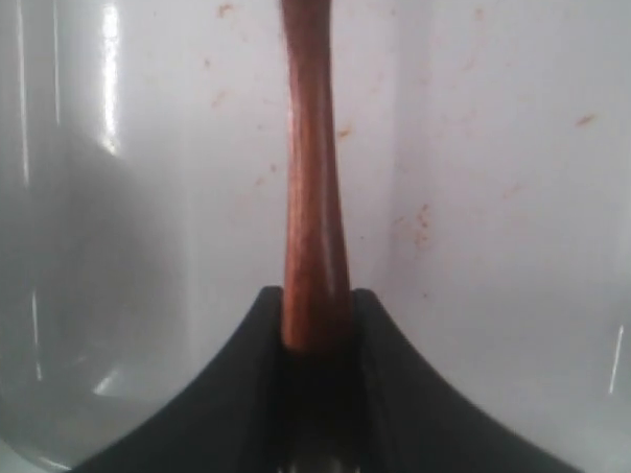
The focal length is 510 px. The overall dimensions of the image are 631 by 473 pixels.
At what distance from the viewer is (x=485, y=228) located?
6.28 inches

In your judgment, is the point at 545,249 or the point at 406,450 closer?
the point at 406,450

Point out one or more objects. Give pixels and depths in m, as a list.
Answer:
- shallow white rectangular plastic tray [506, 194]: 0.158 m
- slim dark reddish-brown wooden spoon [309, 194]: 0.099 m

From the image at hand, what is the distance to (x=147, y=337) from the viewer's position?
0.169 metres

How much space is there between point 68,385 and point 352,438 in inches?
4.42

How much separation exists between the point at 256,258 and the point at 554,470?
0.373ft

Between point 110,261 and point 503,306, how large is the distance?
0.410ft

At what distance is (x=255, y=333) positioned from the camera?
0.104 meters

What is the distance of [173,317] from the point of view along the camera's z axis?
0.551ft

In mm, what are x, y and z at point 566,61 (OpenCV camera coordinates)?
(75, -52, 153)

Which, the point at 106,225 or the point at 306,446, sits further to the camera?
the point at 106,225

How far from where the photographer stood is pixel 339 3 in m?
0.152

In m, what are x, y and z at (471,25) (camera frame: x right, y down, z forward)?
(0.047, -0.063, 0.152)

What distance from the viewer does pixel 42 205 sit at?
0.537ft

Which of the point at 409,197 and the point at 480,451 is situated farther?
the point at 409,197

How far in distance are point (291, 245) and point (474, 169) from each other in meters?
0.080

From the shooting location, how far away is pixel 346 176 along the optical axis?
6.22 inches

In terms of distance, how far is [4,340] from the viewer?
0.557 ft
